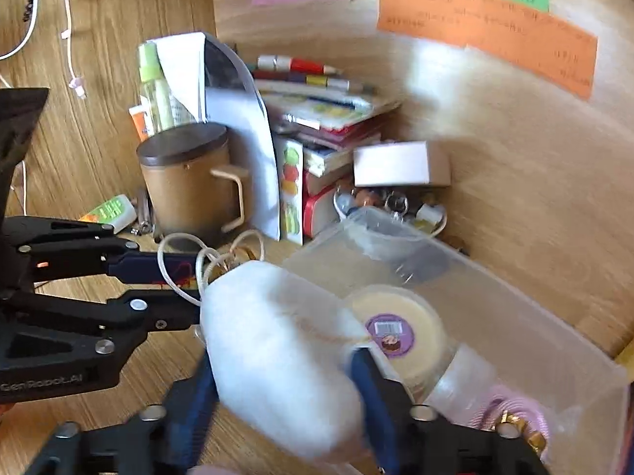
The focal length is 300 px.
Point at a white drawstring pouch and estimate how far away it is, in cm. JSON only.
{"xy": [280, 336], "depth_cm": 9.3}
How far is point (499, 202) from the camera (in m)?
0.23
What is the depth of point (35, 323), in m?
0.09
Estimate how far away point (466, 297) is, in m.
0.19
